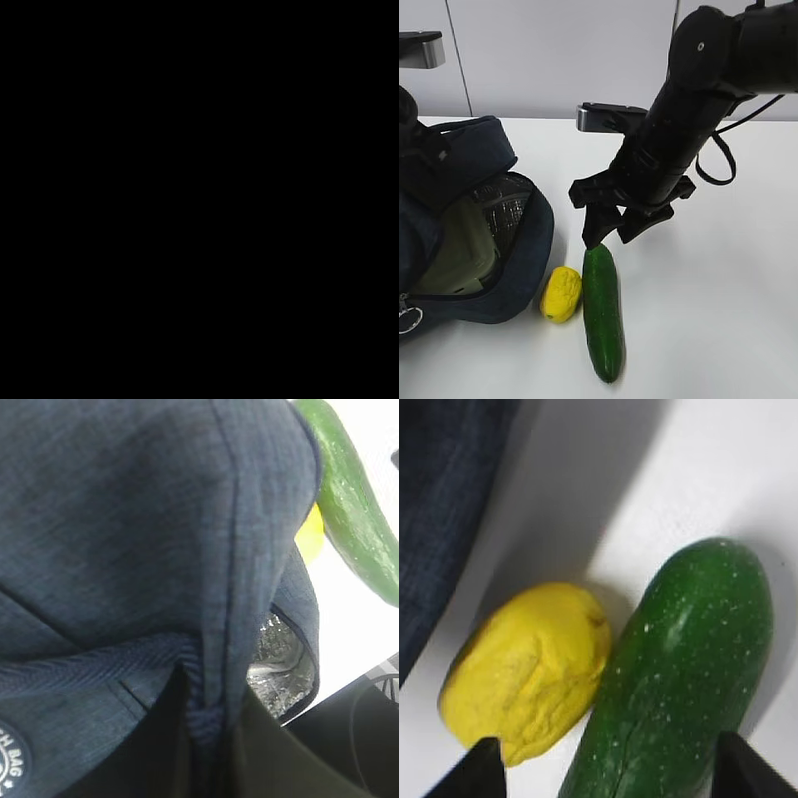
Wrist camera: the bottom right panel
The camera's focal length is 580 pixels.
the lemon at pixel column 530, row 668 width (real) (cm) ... 5
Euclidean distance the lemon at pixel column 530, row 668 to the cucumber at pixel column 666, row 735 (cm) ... 5
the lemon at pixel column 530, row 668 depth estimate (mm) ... 185
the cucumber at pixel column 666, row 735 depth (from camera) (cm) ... 18
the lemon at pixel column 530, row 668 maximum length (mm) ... 68
